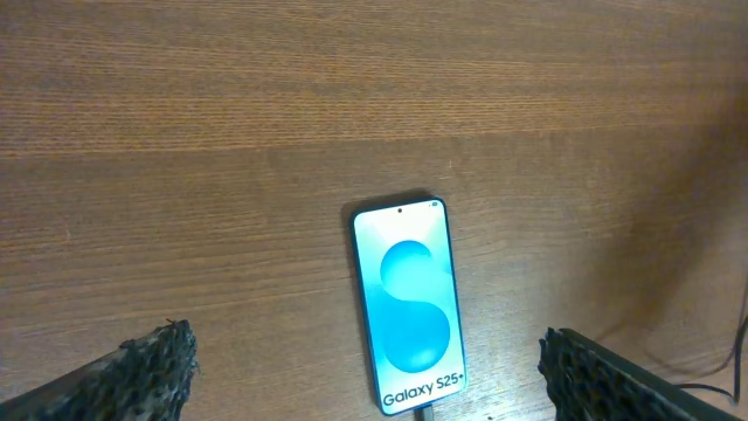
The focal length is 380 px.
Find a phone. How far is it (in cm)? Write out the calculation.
Pixel: (401, 232)
Edges: (364, 313), (456, 299)
Size in the image = √((456 − 364)² + (313 − 299)²) = 93 px
Physical size ≈ 7.4 cm
Distance = focal length × physical size ÷ size in the image = 380 × 7.4 ÷ 93 = 30.2 cm
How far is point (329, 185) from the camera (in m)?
0.274
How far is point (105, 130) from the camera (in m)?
0.229
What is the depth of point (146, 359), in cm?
7.7
